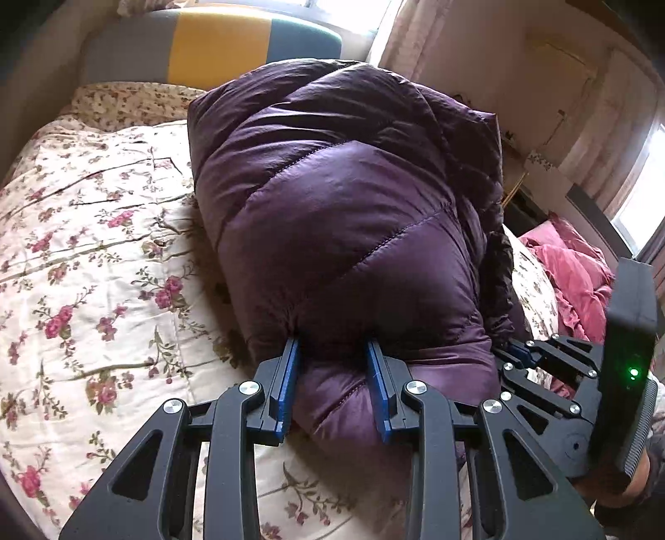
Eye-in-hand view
Q1. how far the purple puffer jacket at (344,216) from the spot at (309,315)
(Unit: metres) Number only.
A1. 0.045

Q2. is the spot at (388,266) nearer to camera compared to the spot at (525,351)
Reply YES or NO.
A2. YES.

Q3. How far does the purple puffer jacket at (344,216) lie from the point of view of this shot (metres)? Number only.
A3. 0.107

